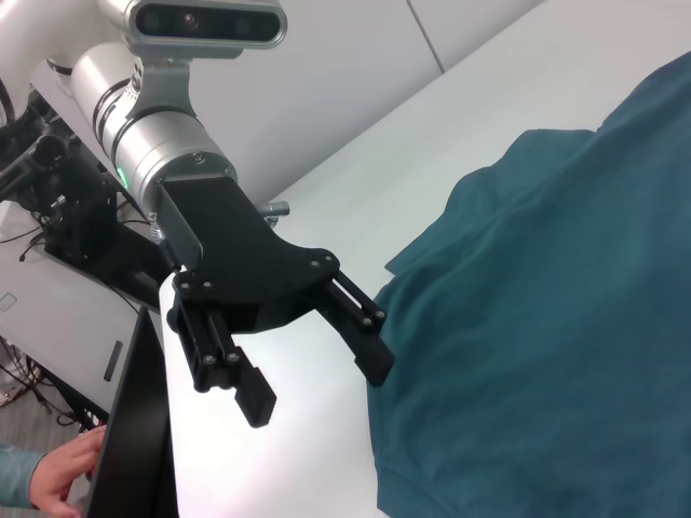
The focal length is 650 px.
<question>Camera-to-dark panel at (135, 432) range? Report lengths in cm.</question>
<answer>67.4</answer>
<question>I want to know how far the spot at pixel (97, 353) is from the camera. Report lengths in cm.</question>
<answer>152.8</answer>
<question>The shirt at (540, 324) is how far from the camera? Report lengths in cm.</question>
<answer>41.3</answer>
